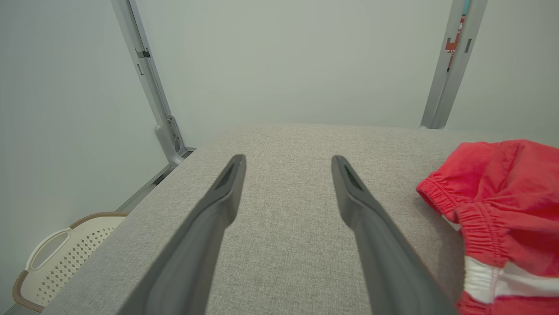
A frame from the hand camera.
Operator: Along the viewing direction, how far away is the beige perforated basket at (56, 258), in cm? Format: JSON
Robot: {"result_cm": 47.7}
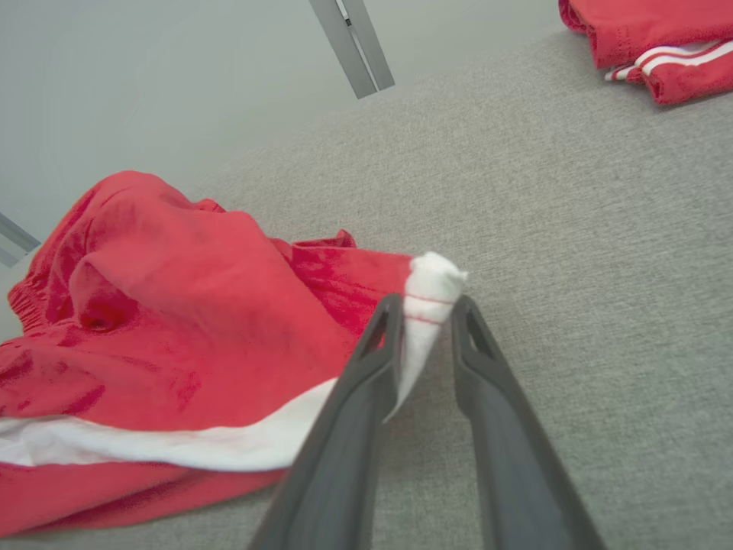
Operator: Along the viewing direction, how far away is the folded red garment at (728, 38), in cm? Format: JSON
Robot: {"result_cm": 17.4}
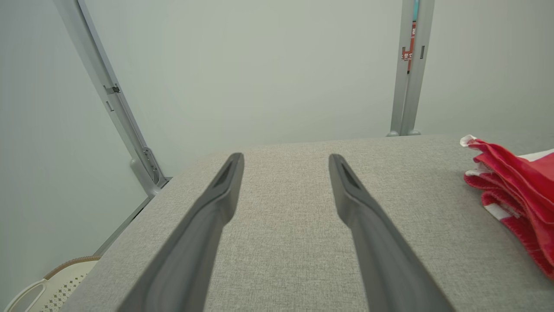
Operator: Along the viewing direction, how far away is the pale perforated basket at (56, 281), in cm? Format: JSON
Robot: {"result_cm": 47.9}
